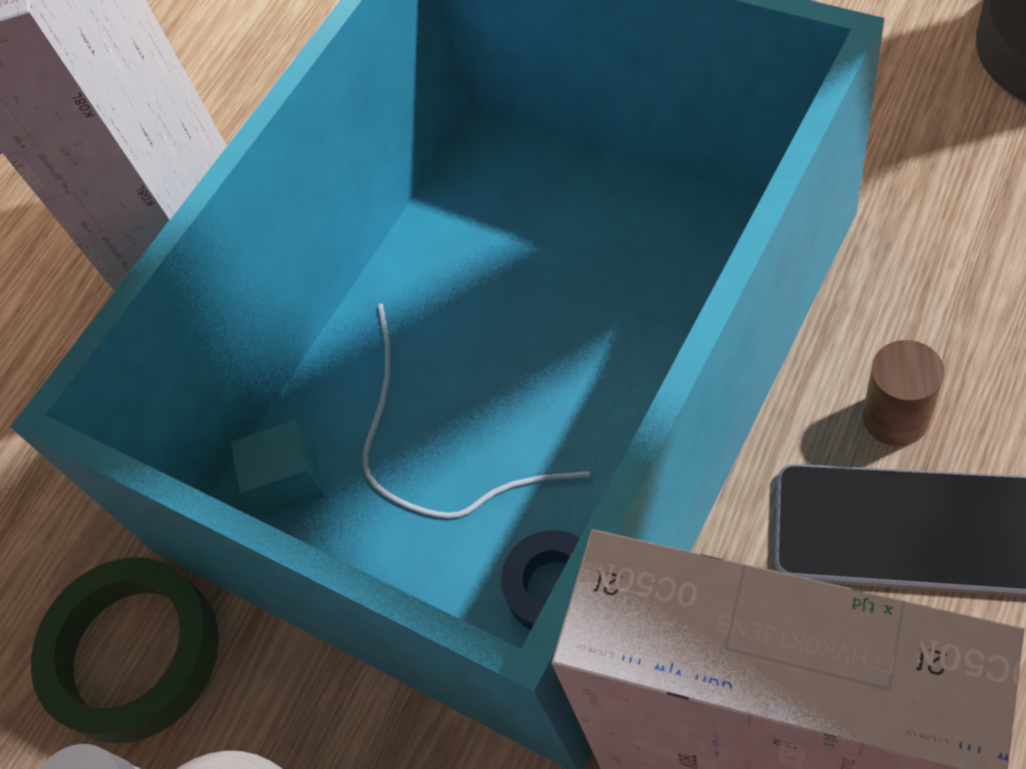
Prompt: Say the depth of the spot at (566,532). (Unit: metres)
Response: 0.675

Prompt: What depth would a depth sensor at the camera report for the spot at (539,436) (metres)?
Response: 0.730

Prompt: At what distance from the camera does the spot at (800,683) appear (metres)?
Response: 0.423

Prompt: Is the spot at (350,478) or is the spot at (50,183) the farther one from the camera?
Response: spot at (350,478)

Prompt: Is the spot at (878,766) nearer the camera than the spot at (1006,524), or is it the reverse?
Response: spot at (878,766)

Prompt: Please report the distance between the lens and the cylinder at pixel (902,392). (Unit: metres)
Response: 0.646

